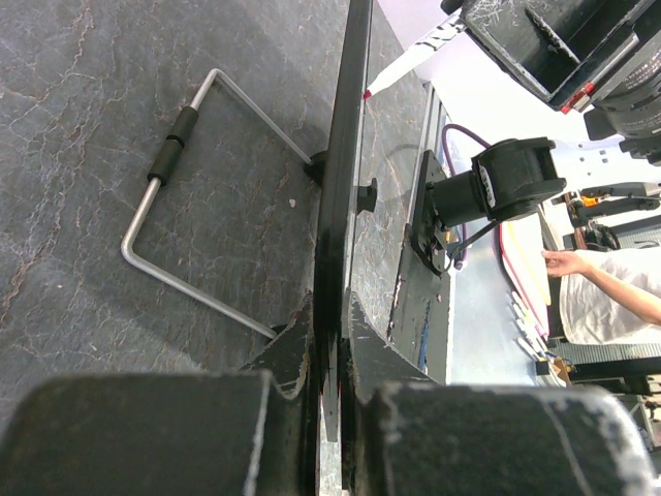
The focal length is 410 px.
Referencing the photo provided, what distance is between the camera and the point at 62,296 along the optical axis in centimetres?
16.4

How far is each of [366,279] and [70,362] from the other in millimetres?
243

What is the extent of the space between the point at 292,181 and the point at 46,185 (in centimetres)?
17.1

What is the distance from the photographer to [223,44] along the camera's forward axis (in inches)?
11.34

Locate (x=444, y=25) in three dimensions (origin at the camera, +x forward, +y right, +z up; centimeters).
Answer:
(20.5, 5.5, 11.4)

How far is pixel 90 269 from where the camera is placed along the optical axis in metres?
0.176

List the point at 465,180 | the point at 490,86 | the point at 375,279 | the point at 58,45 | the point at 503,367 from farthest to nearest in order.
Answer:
the point at 490,86, the point at 503,367, the point at 465,180, the point at 375,279, the point at 58,45

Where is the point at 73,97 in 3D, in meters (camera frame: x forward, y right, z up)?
(0.190, -0.125, 0.072)

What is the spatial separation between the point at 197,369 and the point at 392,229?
0.921 feet

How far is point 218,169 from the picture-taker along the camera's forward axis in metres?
0.253

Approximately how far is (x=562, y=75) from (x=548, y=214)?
1.339 m

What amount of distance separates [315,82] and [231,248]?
21.6cm

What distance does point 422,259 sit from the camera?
1.552ft

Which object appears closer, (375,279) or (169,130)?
(169,130)

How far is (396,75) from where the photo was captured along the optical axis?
215 mm

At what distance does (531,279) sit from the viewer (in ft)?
3.018

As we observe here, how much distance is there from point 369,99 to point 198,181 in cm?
30.3

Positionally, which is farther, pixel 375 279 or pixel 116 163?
pixel 375 279

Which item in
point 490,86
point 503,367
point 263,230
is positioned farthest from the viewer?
point 490,86

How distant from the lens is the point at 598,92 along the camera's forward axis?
0.230 metres

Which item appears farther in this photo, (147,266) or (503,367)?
(503,367)

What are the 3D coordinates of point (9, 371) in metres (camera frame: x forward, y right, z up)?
(0.144, -0.118, -0.044)

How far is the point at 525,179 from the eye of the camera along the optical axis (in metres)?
0.439
